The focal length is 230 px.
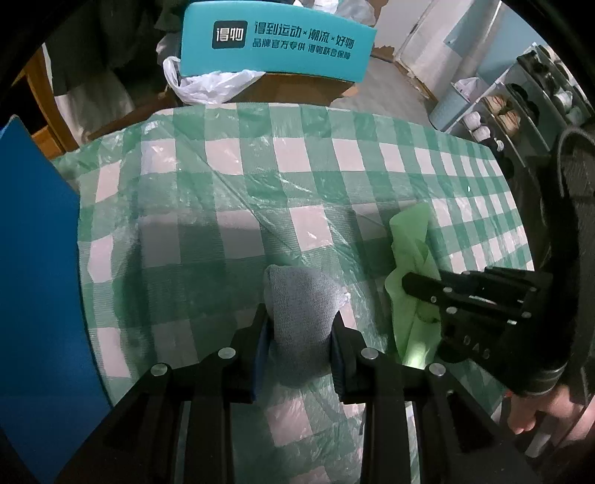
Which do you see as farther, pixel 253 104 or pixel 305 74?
pixel 305 74

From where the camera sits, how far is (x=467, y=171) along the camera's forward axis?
27.0 centimetres

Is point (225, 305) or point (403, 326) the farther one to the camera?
point (403, 326)

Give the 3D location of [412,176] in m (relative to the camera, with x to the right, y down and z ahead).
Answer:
(0.135, -0.086, 0.228)

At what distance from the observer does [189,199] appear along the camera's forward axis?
14.3 cm

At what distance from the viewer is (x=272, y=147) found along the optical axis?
17.9 centimetres

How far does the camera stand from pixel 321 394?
0.458 ft

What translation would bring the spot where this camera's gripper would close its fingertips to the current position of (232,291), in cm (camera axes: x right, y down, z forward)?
(-4.0, -0.9, 1.0)

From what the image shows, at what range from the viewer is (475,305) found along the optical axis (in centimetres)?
10.1

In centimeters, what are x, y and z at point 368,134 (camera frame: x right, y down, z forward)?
(7.7, -12.5, 21.3)

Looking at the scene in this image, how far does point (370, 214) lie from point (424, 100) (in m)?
1.501

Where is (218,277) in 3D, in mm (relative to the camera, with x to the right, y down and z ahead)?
(-50, 17, 139)

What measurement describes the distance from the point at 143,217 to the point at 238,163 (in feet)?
0.275

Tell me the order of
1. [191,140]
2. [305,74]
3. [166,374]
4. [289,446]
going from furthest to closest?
[305,74]
[191,140]
[289,446]
[166,374]

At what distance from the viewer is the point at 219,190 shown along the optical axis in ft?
0.512

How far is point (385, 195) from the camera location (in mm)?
210

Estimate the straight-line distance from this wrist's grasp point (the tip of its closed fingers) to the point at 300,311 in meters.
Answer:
0.033

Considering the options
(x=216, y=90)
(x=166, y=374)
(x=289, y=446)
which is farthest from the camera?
(x=216, y=90)

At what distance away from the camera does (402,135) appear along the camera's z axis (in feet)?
0.749

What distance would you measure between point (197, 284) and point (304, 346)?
7.8cm

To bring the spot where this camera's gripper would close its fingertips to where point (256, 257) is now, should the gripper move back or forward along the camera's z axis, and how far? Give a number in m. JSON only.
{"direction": "forward", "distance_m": 0.024}

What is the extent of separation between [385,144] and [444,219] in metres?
0.113

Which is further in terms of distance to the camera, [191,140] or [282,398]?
[191,140]

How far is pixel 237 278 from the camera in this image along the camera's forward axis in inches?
5.68

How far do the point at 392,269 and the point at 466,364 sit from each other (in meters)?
0.151

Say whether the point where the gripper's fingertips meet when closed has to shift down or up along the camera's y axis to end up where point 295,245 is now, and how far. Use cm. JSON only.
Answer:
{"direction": "up", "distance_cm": 3.9}

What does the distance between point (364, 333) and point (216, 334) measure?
0.110 meters
